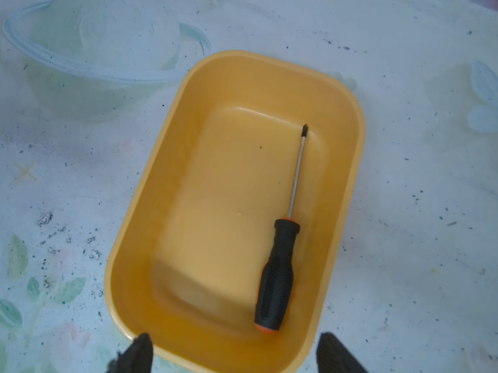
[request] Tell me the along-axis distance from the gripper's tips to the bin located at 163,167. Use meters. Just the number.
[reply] 0.146
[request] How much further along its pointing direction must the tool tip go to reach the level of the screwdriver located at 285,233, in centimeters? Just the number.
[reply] 13.2
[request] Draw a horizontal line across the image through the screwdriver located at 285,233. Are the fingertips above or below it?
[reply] below
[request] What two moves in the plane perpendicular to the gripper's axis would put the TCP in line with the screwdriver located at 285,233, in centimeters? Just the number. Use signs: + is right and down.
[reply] (4.9, 3.9)
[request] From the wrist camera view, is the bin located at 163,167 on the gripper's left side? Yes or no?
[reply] yes
